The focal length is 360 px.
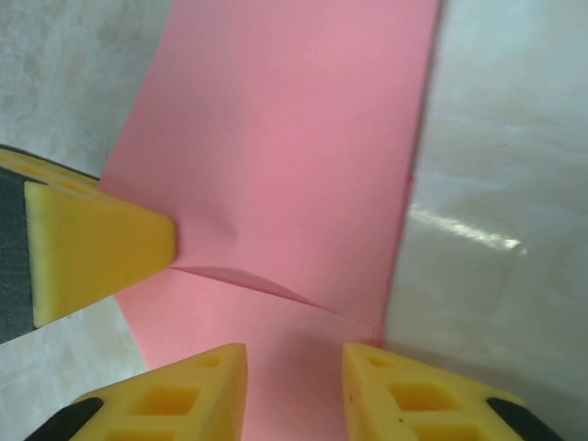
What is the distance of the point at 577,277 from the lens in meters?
0.069

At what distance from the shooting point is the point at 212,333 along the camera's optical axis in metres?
0.130

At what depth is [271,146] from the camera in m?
0.113

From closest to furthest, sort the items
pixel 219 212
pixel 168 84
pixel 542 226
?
pixel 542 226 → pixel 219 212 → pixel 168 84

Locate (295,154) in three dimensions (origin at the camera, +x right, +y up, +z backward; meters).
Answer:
(0.000, 0.021, -0.108)

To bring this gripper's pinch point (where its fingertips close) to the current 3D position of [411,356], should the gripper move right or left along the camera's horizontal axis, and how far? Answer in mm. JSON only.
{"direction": "right", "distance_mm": 28}

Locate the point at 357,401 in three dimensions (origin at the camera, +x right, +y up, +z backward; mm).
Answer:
(14, -38, -77)

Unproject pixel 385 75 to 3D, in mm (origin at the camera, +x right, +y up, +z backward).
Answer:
(24, 39, -94)

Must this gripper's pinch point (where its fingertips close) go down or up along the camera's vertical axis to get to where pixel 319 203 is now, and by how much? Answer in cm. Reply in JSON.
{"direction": "up", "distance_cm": 4.1}

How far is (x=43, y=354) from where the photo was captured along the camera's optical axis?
8.94 inches

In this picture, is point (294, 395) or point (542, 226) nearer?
point (542, 226)

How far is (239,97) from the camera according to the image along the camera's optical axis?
123 millimetres

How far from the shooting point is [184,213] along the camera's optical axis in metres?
0.139

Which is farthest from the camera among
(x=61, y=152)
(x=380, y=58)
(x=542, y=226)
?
(x=61, y=152)

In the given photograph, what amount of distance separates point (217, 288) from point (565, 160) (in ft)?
0.348

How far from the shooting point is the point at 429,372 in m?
0.073

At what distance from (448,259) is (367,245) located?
2.1 cm

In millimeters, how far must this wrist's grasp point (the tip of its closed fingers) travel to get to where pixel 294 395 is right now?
20

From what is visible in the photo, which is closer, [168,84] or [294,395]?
[294,395]

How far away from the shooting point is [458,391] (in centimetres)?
6.6

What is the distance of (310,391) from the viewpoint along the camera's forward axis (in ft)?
0.337

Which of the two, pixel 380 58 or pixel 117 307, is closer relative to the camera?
pixel 380 58

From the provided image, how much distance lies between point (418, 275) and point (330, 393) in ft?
0.136

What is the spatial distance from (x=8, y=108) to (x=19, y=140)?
45mm

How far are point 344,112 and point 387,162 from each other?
19 mm

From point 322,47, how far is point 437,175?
0.051m

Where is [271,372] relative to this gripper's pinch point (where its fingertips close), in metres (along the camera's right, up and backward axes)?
(-0.008, -0.011, -0.020)
